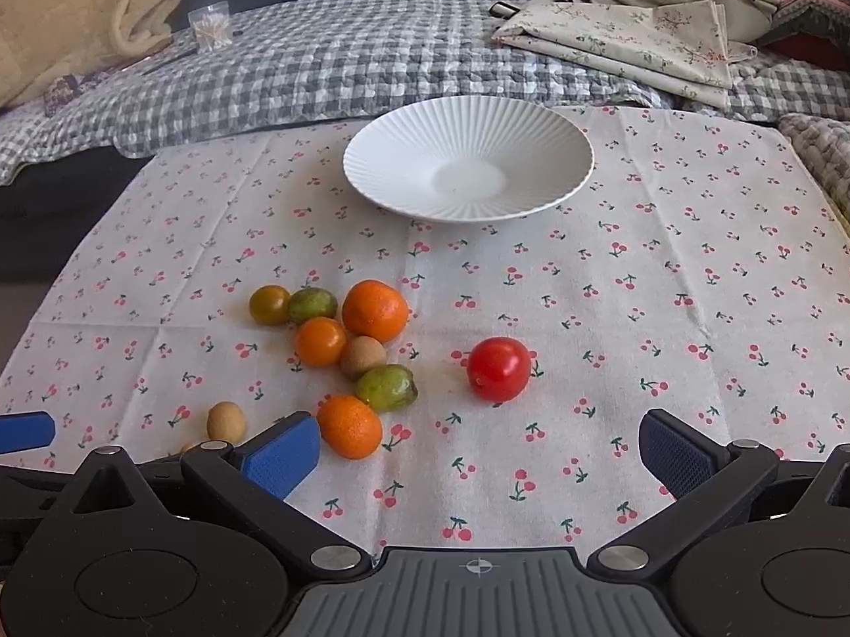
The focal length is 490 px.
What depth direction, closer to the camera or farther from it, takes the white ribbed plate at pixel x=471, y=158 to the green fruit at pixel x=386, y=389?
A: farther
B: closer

B

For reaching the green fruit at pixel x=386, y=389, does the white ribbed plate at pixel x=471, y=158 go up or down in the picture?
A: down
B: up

A

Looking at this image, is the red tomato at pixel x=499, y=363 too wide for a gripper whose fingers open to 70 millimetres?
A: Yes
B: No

B

